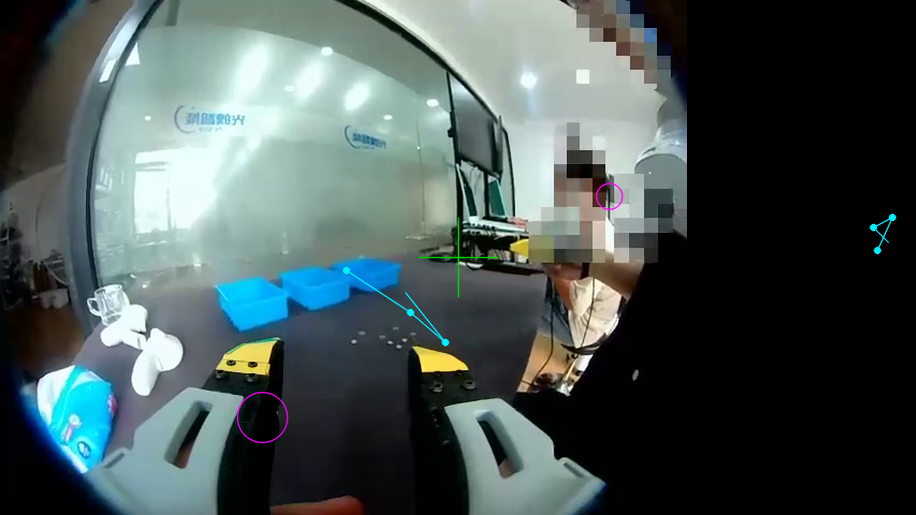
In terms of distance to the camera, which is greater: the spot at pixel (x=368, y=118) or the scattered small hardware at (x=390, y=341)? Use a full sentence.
In this photo, of the spot at pixel (x=368, y=118) and the scattered small hardware at (x=390, y=341), the more distant one is the spot at pixel (x=368, y=118).

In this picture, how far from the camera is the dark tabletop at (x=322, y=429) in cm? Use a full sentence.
The estimated depth of the dark tabletop at (x=322, y=429) from the camera is 16.7 centimeters.

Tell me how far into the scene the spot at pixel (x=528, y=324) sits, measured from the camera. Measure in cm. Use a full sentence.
The camera is separated from the spot at pixel (x=528, y=324) by 30.5 centimeters.

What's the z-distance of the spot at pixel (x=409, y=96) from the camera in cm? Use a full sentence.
Seen from the camera, the spot at pixel (x=409, y=96) lies at a depth of 109.8 centimeters.

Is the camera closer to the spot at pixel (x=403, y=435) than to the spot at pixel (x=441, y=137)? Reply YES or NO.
YES

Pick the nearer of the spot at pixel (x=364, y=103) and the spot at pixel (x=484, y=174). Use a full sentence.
Of the spot at pixel (x=364, y=103) and the spot at pixel (x=484, y=174), the shallower in depth is the spot at pixel (x=364, y=103).

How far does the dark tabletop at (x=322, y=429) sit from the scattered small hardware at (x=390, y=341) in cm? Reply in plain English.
Straight-line distance, the scattered small hardware at (x=390, y=341) to the dark tabletop at (x=322, y=429): 18.9 centimeters.

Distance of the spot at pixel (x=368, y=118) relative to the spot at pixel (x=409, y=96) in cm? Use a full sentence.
The spot at pixel (x=409, y=96) and the spot at pixel (x=368, y=118) are 44.7 centimeters apart.

